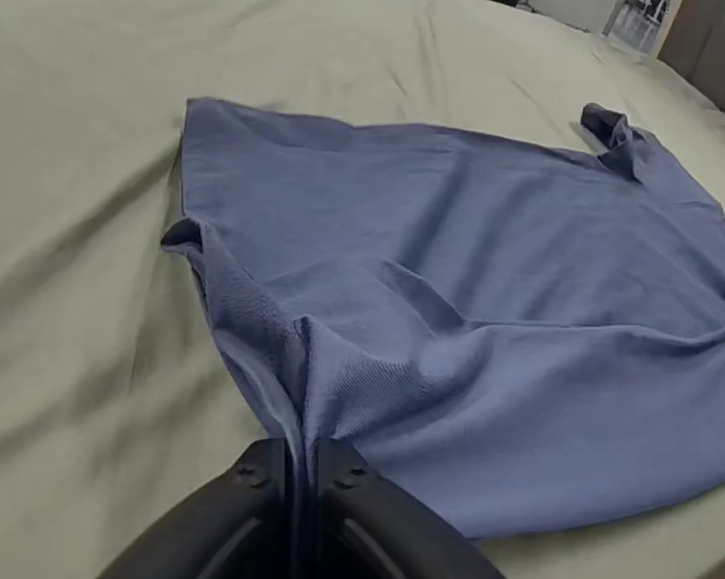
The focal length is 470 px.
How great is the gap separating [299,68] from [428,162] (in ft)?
0.669

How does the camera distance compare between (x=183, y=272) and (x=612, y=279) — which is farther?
(x=612, y=279)

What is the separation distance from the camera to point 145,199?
0.275 metres

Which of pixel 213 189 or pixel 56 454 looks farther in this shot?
pixel 213 189

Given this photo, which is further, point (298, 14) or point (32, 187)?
point (298, 14)

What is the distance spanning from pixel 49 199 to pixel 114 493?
0.193 meters

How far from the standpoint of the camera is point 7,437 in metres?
0.163

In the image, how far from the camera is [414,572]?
0.219ft

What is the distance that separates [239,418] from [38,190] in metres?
0.204

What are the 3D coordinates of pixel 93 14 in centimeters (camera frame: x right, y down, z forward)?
(-33.3, -34.4, 45.8)

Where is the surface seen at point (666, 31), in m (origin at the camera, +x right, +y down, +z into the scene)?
(1.009, -0.783, 1.173)

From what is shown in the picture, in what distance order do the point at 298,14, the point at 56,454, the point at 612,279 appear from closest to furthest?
the point at 56,454 → the point at 612,279 → the point at 298,14

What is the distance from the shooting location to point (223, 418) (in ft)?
0.670

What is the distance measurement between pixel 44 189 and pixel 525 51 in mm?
791

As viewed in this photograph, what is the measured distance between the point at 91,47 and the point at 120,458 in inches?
17.04

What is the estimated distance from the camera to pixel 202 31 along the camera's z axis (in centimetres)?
47.1

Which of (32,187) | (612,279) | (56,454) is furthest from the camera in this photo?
(612,279)

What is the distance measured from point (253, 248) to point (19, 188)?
0.173 metres

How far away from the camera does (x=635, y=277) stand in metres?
0.320

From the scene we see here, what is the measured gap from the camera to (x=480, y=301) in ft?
0.879

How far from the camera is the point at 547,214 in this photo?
0.349 meters

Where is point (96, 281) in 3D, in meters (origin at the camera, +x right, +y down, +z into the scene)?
(-0.143, -0.002, 0.229)

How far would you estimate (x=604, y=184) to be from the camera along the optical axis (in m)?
0.420
